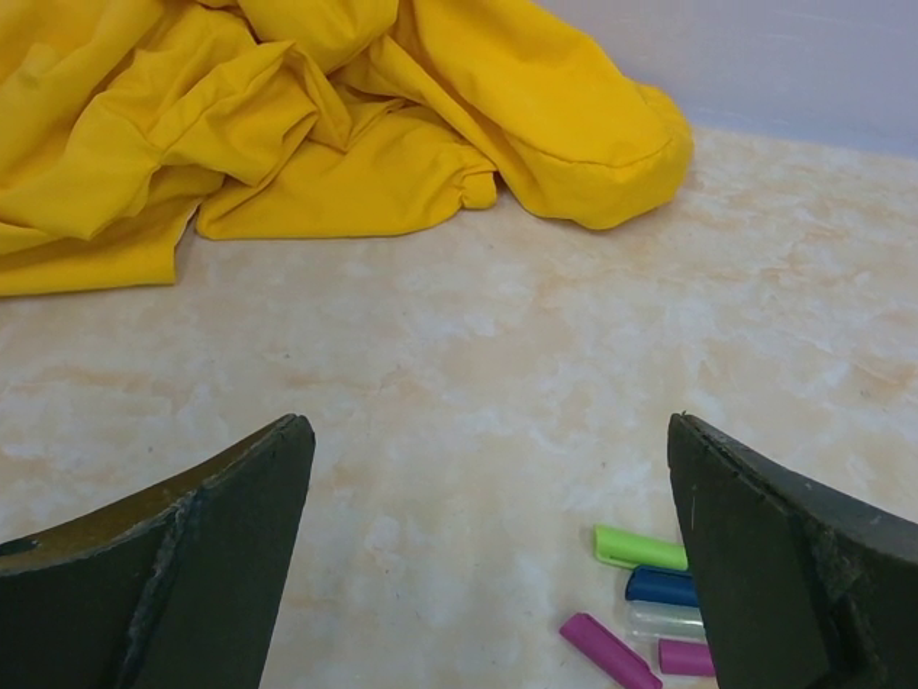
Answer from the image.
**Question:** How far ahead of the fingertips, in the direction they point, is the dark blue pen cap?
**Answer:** 0.9 cm.

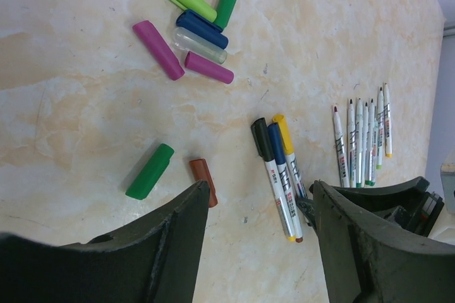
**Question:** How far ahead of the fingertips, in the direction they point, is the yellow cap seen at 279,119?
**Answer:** 11.7 cm.

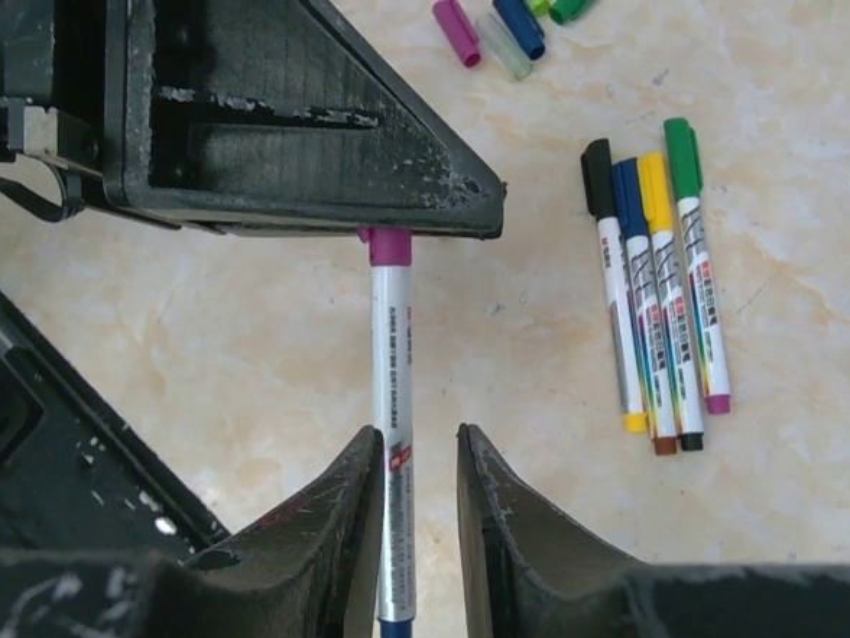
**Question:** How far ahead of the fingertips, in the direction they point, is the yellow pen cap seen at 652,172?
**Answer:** 17.1 cm.

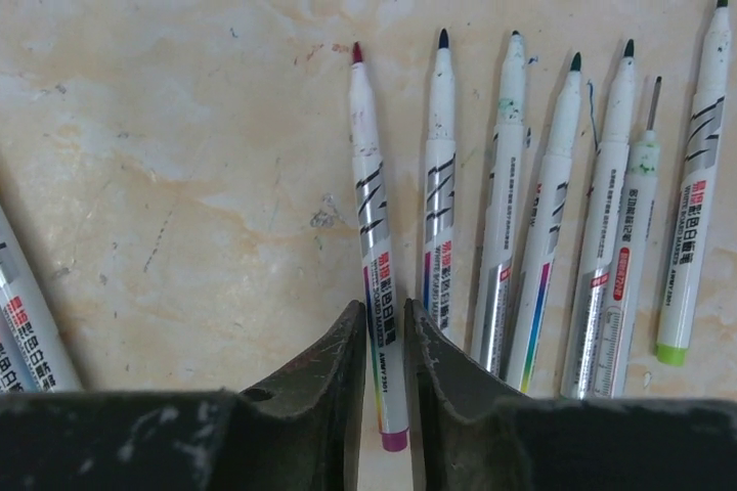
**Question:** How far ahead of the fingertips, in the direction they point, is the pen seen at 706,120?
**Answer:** 5.5 cm.

